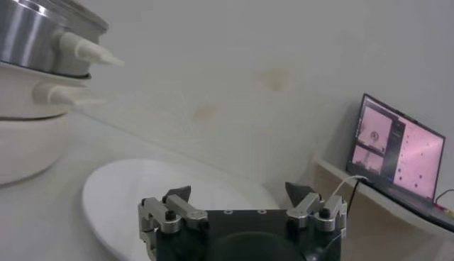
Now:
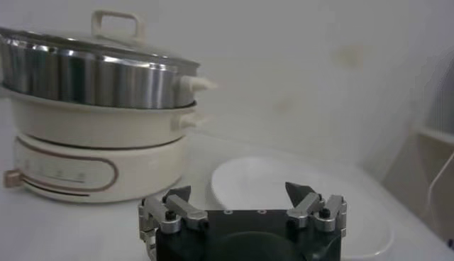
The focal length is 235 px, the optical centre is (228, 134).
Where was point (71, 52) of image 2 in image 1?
out of view
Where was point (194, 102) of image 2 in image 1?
[86, 75]
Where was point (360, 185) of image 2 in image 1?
[261, 205]
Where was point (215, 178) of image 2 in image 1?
[97, 177]
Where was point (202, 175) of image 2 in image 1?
[84, 171]
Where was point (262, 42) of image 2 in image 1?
[195, 40]
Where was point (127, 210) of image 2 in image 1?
out of view
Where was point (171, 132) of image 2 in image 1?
[35, 104]
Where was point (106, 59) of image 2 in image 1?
out of view
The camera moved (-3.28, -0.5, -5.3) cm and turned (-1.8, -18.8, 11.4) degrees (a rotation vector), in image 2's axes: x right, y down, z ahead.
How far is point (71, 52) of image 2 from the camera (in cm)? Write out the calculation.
Same point in image 1: out of view, so can't triangulate
Depth by eye: about 26.5 cm
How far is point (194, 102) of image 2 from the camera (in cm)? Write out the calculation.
Same point in image 1: (86, 75)
Lens distortion: small
With the camera's turn undone = (86, 75) rotated by (1.8, 18.8, -11.4) degrees = (168, 94)
Parallax in x = 168 - 194 = -26 px
Pixels from centre = 168 - 228 = -60 px
Depth = (focal length * move right - pixels from centre * move ahead) / parallax = (235 * (-3.28) - (-60) * (-5.3)) / (-26) = (-770.8 - 318) / (-26) = -1088.8 / (-26) = 41.9 cm
